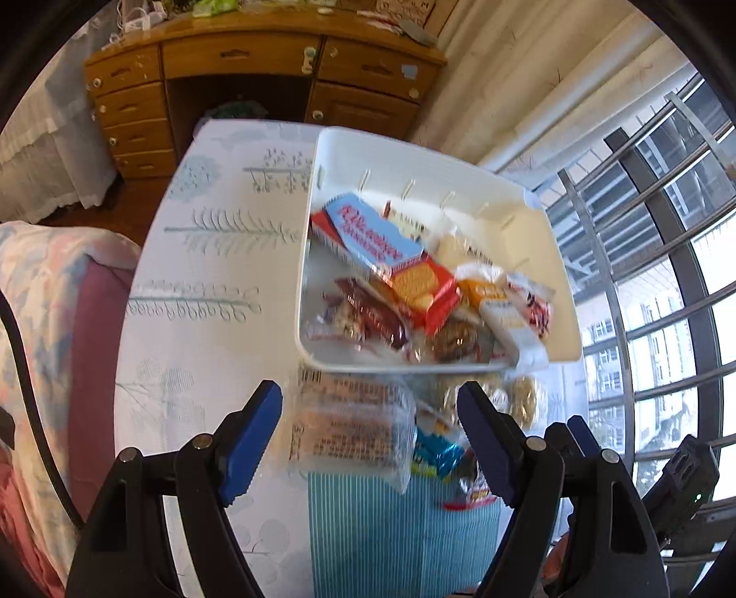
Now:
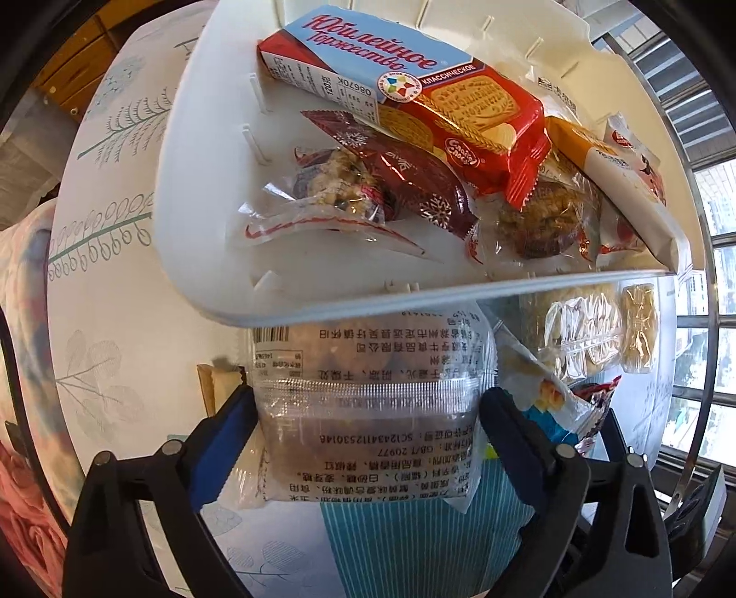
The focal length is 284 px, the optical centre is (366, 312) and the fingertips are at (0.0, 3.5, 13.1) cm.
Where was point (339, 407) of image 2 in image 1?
[340, 410]
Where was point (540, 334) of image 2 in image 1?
[442, 402]
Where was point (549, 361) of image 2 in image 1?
[447, 416]
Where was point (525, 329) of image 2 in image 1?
[433, 399]
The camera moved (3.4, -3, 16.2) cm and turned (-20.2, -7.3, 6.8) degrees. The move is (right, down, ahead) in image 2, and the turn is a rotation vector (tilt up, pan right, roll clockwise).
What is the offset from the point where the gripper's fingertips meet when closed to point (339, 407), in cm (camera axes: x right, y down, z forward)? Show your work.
In image 1: (340, 410)
Lens distortion: too large to triangulate
Depth by eye ~ 9.2 cm
Right of the camera = (x - centre x) * depth / focal length = (339 - 366) * 9.2 / 284 = -0.9 cm
Down from the camera = (y - centre y) * depth / focal length = (407 - 312) * 9.2 / 284 = 3.1 cm
Offset = (right, down, depth) - fingertips = (-0.9, 3.1, 9.2) - (0.0, 3.5, 13.1) = (-0.9, -0.4, -3.9) cm
Between the fingers? maybe
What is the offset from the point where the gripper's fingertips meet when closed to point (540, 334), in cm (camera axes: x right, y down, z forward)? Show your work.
In image 1: (442, 402)
Lens distortion: too large to triangulate
Depth by eye ~ 11.2 cm
Right of the camera ~ 7.9 cm
Down from the camera ~ 1.0 cm
Offset = (right, down, depth) - fingertips = (7.9, 1.0, 11.2) - (0.0, 3.5, 13.1) = (7.9, -2.5, -1.9) cm
Between the fingers? no
